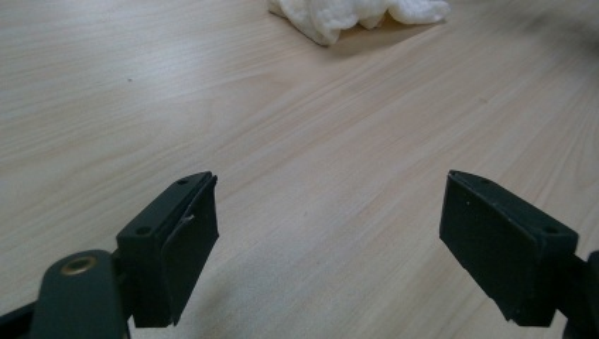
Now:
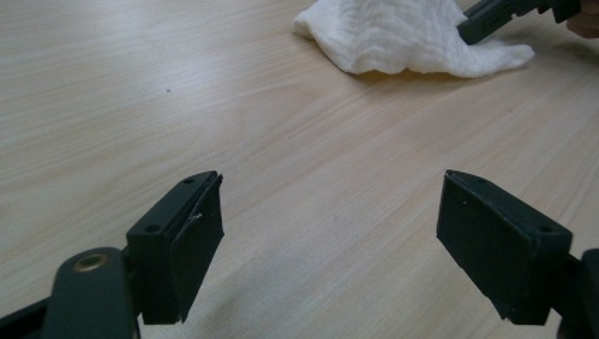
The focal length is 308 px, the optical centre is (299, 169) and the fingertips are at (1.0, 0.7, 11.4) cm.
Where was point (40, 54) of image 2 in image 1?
out of view
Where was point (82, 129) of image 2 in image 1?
[31, 121]
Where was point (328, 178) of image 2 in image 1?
[299, 172]
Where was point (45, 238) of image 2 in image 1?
out of view
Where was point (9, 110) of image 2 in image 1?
out of view
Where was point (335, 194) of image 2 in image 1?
[306, 188]
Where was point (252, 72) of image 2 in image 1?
[221, 61]
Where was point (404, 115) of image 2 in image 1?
[379, 105]
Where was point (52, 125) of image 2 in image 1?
out of view
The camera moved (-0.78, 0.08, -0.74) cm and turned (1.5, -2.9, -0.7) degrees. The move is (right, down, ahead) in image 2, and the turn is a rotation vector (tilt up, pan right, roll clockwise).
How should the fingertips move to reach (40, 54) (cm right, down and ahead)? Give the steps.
Same point in image 1: out of view, so can't triangulate
Depth ≈ 21.1 cm
Right of the camera ≈ -18.0 cm
Down from the camera ≈ -8.0 cm
From the fingertips = (right, down, depth) - fingertips = (-18.0, -8.0, 21.1) - (1.0, 0.7, 11.4) = (-19.0, -8.7, 9.7) cm
Between the fingers? no
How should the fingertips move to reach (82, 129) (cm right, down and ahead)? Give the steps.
Same point in image 1: (31, 121)
Lens distortion: small
Corrected for the turn = (31, 121) rotated by (-1.5, 2.9, 0.7) degrees = (59, 128)
Shift in x = 59 - 82 = -23 px
Pixels from centre = 59 - 299 = -240 px
Depth = (focal length · move right - pixels from centre · move ahead) / shift = (308 · (-0.78) - (-240) · (-0.74)) / (-23) = (-240.24 - 177.6) / (-23) = -417.84 / (-23) = 18.2 cm
Right of the camera ≈ -13.0 cm
Down from the camera ≈ -2.4 cm
From the fingertips = (right, down, depth) - fingertips = (-13.0, -2.4, 18.2) - (1.0, 0.7, 11.4) = (-14.0, -3.1, 6.8) cm
Between the fingers? no
